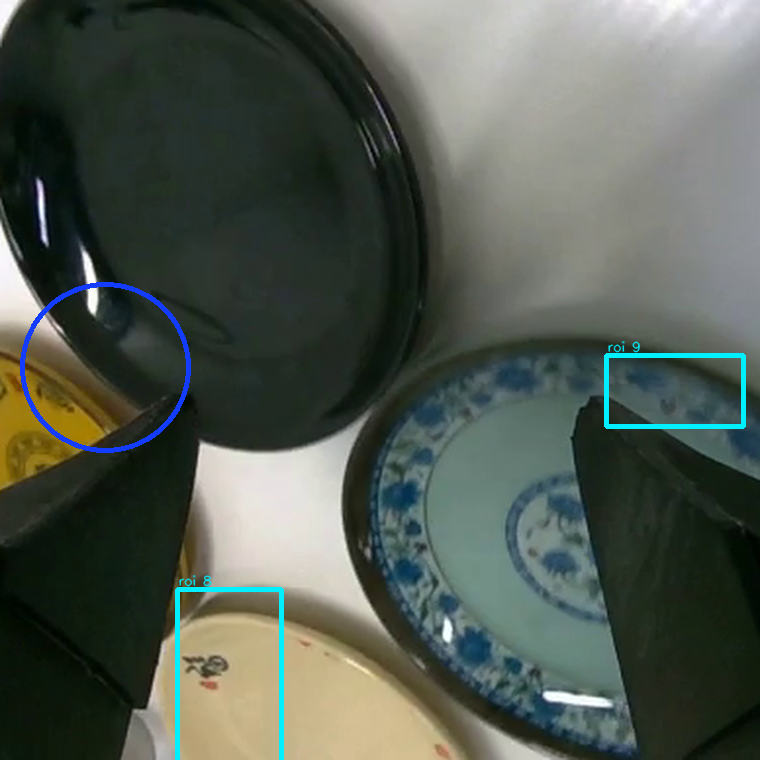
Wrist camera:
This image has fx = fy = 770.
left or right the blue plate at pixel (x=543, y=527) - right
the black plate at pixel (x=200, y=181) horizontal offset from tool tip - left: 5.6 cm
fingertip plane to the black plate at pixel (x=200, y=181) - 9.7 cm
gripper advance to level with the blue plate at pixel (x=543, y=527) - 1.6 cm
